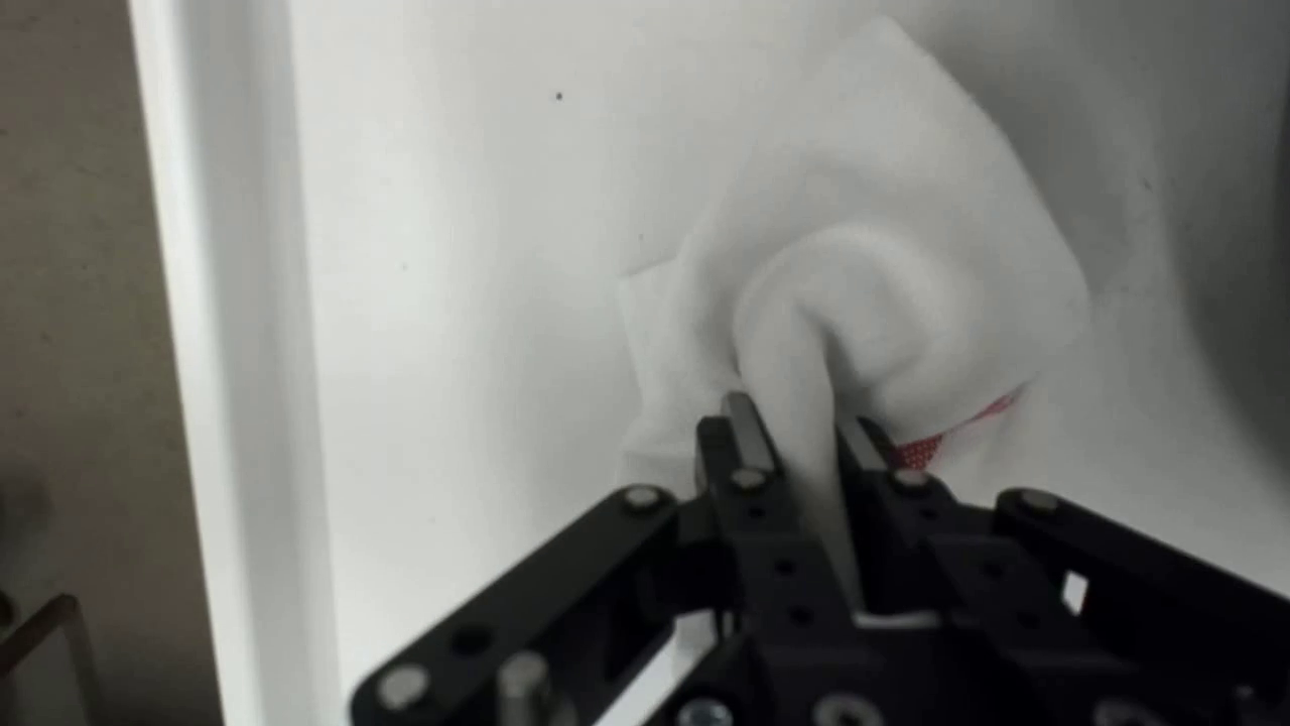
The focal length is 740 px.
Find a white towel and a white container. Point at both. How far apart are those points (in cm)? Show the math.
White towel: at (871, 280), depth ~ 14.9 cm
White container: at (436, 159), depth ~ 19.8 cm
Offset across the image ~ 10.8 cm
Depth offset = 19.8 - 14.9 = 4.9 cm
Straight-line distance = sqrt(offset across the image**2 + depth offset**2) = sqrt(10.8**2 + 4.9**2) = 11.9 cm
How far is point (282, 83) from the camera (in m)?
0.196
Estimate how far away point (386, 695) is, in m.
0.080
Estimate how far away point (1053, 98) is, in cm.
17.9
